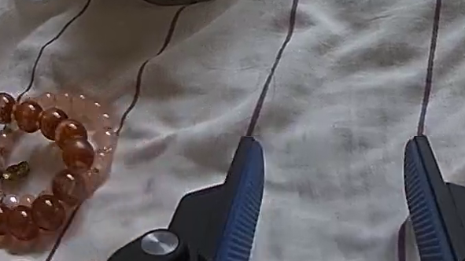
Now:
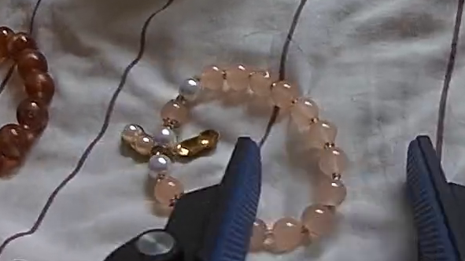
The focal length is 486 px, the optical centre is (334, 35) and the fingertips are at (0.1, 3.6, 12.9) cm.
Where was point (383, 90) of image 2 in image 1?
[363, 117]
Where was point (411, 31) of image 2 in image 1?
[389, 59]
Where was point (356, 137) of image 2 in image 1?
[340, 162]
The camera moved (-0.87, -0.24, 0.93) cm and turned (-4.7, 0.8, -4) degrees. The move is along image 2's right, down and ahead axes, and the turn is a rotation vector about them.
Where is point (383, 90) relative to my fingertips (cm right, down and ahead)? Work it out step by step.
Match in image 1: (363, 117)
Lens distortion: small
With the camera's turn undone = (363, 117) rotated by (4.7, -0.8, 4) degrees = (352, 78)
Parallax in x = 352 - 383 = -31 px
Pixels from centre = 352 - 334 = 18 px
Depth = (focal length × move right - pixels from centre × move ahead) / parallax = (486 × (-0.87) - 18 × 0.93) / (-31) = (-422.82 - 16.74) / (-31) = -439.56 / (-31) = 14.2 cm
Right of the camera = (x - centre x) × depth / focal length = (383 - 334) × 14.2 / 486 = 1.4 cm
Down from the camera = (y - centre y) × depth / focal length = (90 - 35) × 14.2 / 486 = 1.6 cm
From the fingertips = (right, down, depth) - fingertips = (1.4, 1.6, 14.2) - (0.1, 3.6, 12.9) = (1.3, -2.0, 1.3) cm
If I closed now, would that point be between the fingertips? no
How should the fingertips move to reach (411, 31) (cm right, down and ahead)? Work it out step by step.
Match in image 1: (389, 59)
Lens distortion: small
With the camera's turn undone = (389, 59) rotated by (4.7, -0.8, 4) degrees = (382, 23)
Parallax in x = 382 - 411 = -29 px
Pixels from centre = 382 - 334 = 48 px
Depth = (focal length × move right - pixels from centre × move ahead) / parallax = (486 × (-0.87) - 48 × 0.93) / (-29) = (-422.82 - 44.64) / (-29) = -467.46 / (-29) = 16.1 cm
Right of the camera = (x - centre x) × depth / focal length = (411 - 334) × 16.1 / 486 = 2.6 cm
Down from the camera = (y - centre y) × depth / focal length = (31 - 35) × 16.1 / 486 = -0.1 cm
From the fingertips = (right, down, depth) - fingertips = (2.6, -0.1, 16.1) - (0.1, 3.6, 12.9) = (2.5, -3.7, 3.2) cm
If I closed now, would that point be between the fingertips? no
